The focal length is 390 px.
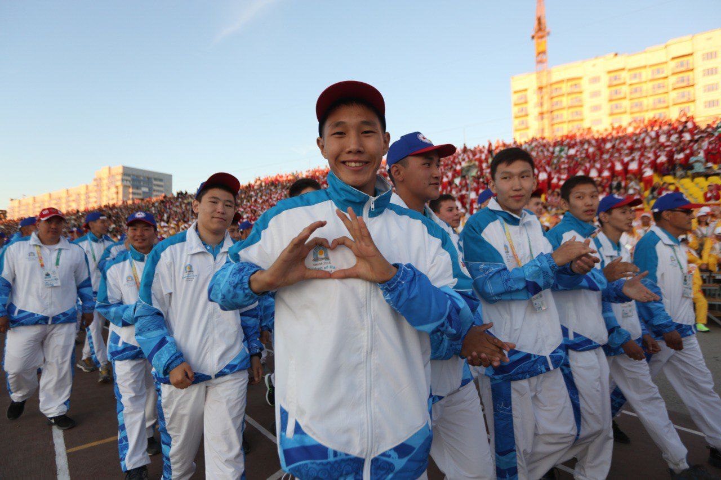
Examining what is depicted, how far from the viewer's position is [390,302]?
4.32 ft

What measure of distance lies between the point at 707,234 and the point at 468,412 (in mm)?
8460

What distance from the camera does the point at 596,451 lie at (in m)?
2.82

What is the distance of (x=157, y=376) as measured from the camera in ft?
8.34

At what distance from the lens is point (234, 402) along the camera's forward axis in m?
2.58

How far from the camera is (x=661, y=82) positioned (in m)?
51.6

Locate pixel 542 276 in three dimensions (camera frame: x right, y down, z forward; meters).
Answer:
(1.12, 0.22, 2.39)

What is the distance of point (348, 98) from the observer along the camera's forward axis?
5.09 ft

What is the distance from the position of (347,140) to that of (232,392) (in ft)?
6.37

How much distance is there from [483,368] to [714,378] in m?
4.29

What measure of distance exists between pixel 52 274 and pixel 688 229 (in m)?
6.97

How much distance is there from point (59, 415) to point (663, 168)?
1544 cm

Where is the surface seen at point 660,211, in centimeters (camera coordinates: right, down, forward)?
(291, -27, 375)

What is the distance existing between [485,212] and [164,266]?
2.28 meters

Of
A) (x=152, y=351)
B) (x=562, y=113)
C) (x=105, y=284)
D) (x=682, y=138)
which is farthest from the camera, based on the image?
(x=562, y=113)

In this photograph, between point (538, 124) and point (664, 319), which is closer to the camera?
point (664, 319)

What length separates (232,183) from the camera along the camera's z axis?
291 centimetres

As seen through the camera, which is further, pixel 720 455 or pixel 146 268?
pixel 720 455

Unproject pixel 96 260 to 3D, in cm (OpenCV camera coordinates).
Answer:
(-510, 40, 747)

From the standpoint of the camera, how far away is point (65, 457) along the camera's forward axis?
381 centimetres

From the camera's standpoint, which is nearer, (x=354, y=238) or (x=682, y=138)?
(x=354, y=238)

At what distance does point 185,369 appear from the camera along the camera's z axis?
7.92 feet

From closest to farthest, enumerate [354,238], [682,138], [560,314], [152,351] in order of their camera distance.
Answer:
[354,238] < [152,351] < [560,314] < [682,138]
